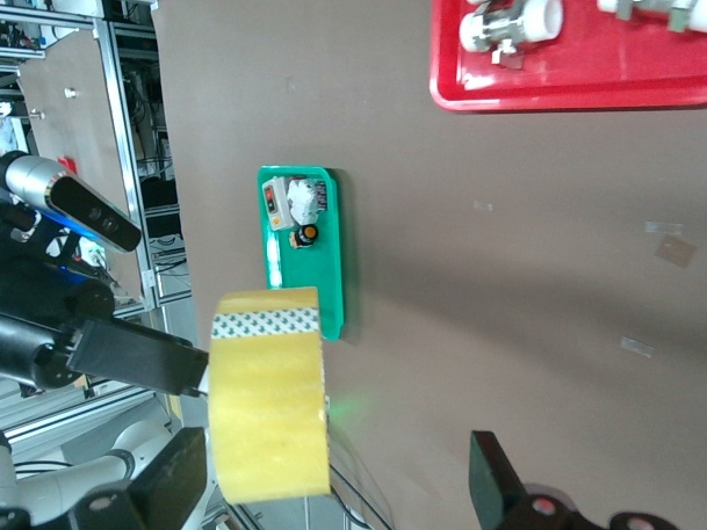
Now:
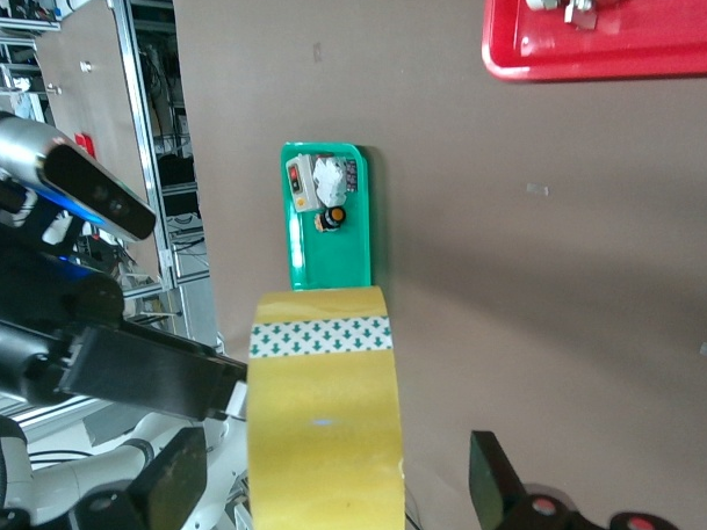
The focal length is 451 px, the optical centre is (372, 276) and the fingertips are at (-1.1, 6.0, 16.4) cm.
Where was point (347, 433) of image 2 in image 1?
[282, 391]
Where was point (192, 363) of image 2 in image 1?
[170, 349]
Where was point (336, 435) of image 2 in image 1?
[274, 393]
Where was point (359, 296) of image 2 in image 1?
[298, 293]
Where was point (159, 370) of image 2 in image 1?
[144, 355]
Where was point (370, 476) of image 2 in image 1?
[300, 424]
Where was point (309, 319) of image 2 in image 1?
[257, 310]
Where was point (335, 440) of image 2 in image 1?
[274, 397]
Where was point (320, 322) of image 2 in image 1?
[266, 313]
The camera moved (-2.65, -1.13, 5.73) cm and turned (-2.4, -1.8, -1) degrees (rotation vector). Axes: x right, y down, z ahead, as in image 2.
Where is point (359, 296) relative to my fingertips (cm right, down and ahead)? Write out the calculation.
Same point in image 1: (298, 293)
Lens distortion: small
Corrected for the turn = (298, 293) rotated by (2.4, 1.8, 1) degrees = (312, 273)
Disparity in x = 312 - 359 = -47 px
Pixels from centre = 312 - 372 = -60 px
Depth = (focal length · move right - pixels from centre · move ahead) / disparity = (451 · (-2.65) - (-60) · 5.73) / (-47) = (-1195.15 - (-343.8)) / (-47) = -851.35 / (-47) = 18.1 cm
Right of the camera = (x - centre x) · depth / focal length = (359 - 372) · 18.1 / 451 = -0.5 cm
Down from the camera = (y - centre y) · depth / focal length = (296 - 276) · 18.1 / 451 = 0.8 cm
Offset = (right, down, depth) - fingertips = (-0.5, 0.8, 18.1) - (-1.1, 6.0, 16.4) = (0.6, -5.2, 1.7) cm
Would the fingertips close on that exact spot? no
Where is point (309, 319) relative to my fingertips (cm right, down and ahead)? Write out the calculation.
Same point in image 1: (257, 310)
Lens distortion: small
Corrected for the turn = (257, 310) rotated by (2.4, 1.8, 1) degrees = (272, 289)
Disparity in x = 272 - 309 = -37 px
Pixels from centre = 272 - 372 = -100 px
Depth = (focal length · move right - pixels from centre · move ahead) / disparity = (451 · (-2.65) - (-100) · 5.73) / (-37) = (-1195.15 - (-573)) / (-37) = -622.15 / (-37) = 16.8 cm
Right of the camera = (x - centre x) · depth / focal length = (309 - 372) · 16.8 / 451 = -2.3 cm
Down from the camera = (y - centre y) · depth / focal length = (319 - 276) · 16.8 / 451 = 1.6 cm
Offset = (right, down, depth) - fingertips = (-2.3, 1.6, 16.8) - (-1.1, 6.0, 16.4) = (-1.2, -4.4, 0.4) cm
Would the fingertips close on that exact spot? no
